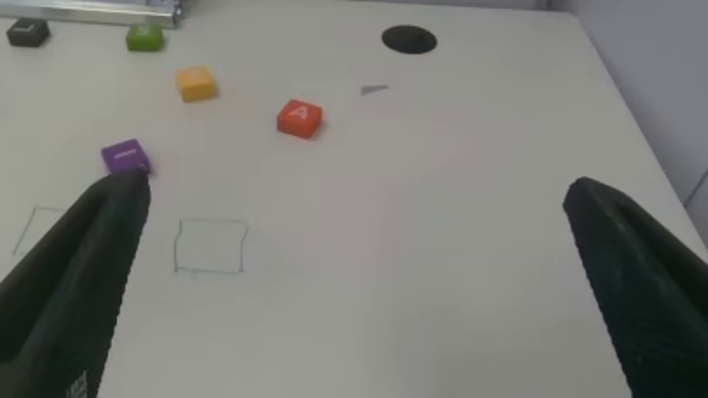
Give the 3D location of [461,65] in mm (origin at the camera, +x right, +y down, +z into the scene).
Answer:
(108, -135, 589)

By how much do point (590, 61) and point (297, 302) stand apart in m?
0.43

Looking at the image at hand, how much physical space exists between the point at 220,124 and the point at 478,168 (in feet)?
0.73

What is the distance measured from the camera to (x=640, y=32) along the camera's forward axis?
1.845 feet

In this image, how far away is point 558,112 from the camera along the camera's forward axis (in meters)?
0.54

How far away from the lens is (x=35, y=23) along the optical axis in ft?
1.83

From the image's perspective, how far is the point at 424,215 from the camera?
43.4cm

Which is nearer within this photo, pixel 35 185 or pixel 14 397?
pixel 14 397

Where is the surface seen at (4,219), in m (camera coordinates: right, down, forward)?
(-0.256, 0.015, 0.395)

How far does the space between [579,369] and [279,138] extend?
28.6 cm

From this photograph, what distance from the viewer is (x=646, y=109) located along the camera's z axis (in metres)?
0.55

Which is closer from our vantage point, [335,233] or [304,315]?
[304,315]

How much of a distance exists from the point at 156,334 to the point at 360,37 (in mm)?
397

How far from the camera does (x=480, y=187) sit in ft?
1.51

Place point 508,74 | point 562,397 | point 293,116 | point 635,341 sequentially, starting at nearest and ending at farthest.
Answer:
point 635,341
point 562,397
point 293,116
point 508,74

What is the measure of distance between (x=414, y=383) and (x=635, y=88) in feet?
1.30

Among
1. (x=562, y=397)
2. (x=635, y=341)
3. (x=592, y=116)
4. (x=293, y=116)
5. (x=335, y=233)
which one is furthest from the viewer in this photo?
(x=592, y=116)

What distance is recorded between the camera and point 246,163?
1.503 feet

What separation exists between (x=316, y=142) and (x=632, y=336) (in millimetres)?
396

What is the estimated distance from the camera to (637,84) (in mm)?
566

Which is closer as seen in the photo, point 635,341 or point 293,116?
point 635,341

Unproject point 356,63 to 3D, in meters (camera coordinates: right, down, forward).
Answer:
(0.002, -0.136, 0.578)

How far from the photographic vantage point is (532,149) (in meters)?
0.50
